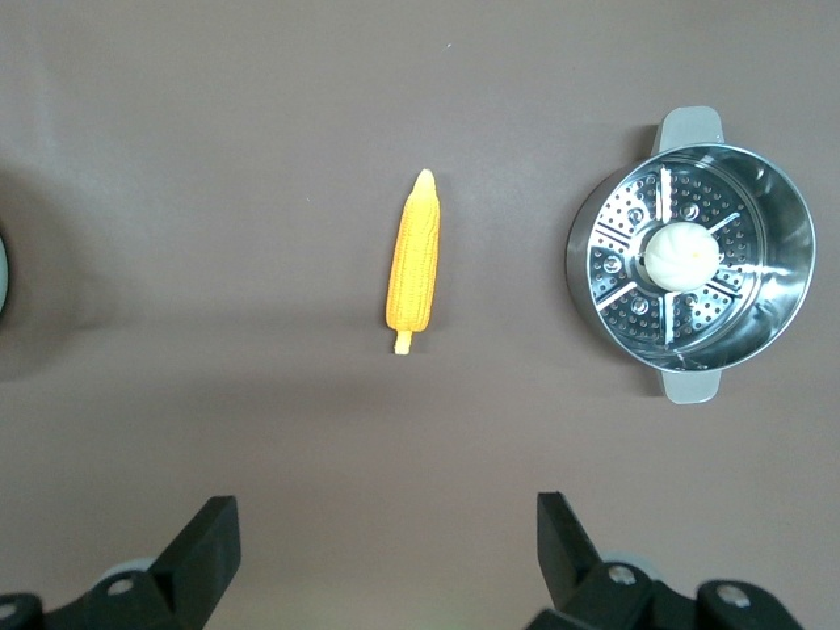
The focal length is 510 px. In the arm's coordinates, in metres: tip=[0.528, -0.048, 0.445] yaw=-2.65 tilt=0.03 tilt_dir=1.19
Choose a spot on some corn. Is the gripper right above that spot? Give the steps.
Corn: pixel (412, 269)
Where the gripper would land: (417, 322)
Offset right in the image: about -0.004 m
Offset up in the image: about 0.058 m
Image right, in the arm's axes = (cos(yaw), sin(yaw)) = (cos(-2.65), sin(-2.65)) = (-0.882, -0.472)
Image up, in the arm's axes = (-sin(yaw), cos(yaw)) = (0.472, -0.882)
Move = offset right * image right + offset up * image up = -0.004 * (-0.882, -0.472) + 0.058 * (0.472, -0.882) = (0.031, -0.049) m
New position = tip + move = (0.528, -0.048) + (0.031, -0.049) = (0.559, -0.097) m
Distance to move = sqrt(0.031^2 + (-0.049)^2) = 0.058 m
Lined up (within 0.02 m)? 0.058 >= 0.02, so no
